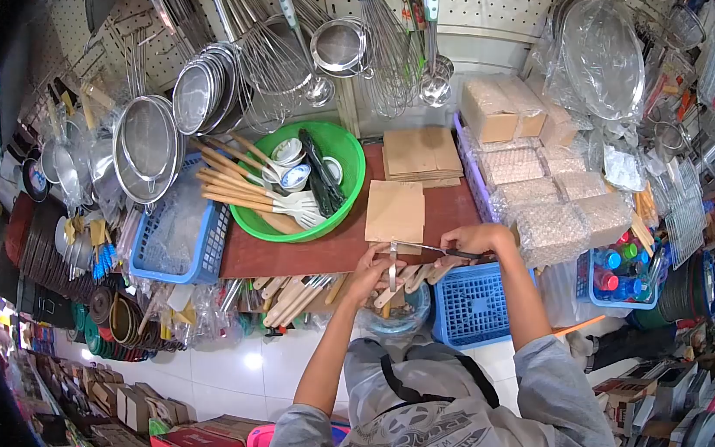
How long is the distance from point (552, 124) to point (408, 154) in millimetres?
391

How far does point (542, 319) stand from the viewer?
13.34 inches

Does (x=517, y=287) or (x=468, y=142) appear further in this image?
(x=468, y=142)

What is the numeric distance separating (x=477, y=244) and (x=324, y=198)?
1.266ft

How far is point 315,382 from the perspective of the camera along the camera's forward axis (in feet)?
1.26

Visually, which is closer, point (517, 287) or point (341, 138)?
point (517, 287)

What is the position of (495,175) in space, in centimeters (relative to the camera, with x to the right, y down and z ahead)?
(28.7, -10.1, 49.7)

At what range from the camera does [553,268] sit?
34.86 inches

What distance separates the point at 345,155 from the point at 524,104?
45.6 cm

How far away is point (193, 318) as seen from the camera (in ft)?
3.07

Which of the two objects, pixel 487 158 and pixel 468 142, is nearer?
pixel 487 158

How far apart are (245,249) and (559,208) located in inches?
29.78

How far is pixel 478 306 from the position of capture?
99.4cm

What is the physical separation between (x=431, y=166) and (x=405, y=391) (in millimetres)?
549

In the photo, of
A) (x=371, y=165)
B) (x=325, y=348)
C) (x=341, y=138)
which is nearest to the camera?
(x=325, y=348)

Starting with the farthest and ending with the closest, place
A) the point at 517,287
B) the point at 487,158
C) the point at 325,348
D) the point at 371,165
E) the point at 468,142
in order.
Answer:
the point at 371,165
the point at 468,142
the point at 487,158
the point at 325,348
the point at 517,287

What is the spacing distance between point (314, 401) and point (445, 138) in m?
0.73

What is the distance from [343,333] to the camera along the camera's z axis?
0.45 metres

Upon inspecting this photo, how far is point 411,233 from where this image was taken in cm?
57.0

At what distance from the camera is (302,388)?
1.248 ft

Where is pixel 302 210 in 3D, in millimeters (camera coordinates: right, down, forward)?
(-136, -32, 649)

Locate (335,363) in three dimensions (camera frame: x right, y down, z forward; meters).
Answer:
(-0.042, 0.241, 0.417)

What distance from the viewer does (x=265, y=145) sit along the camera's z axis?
0.72m
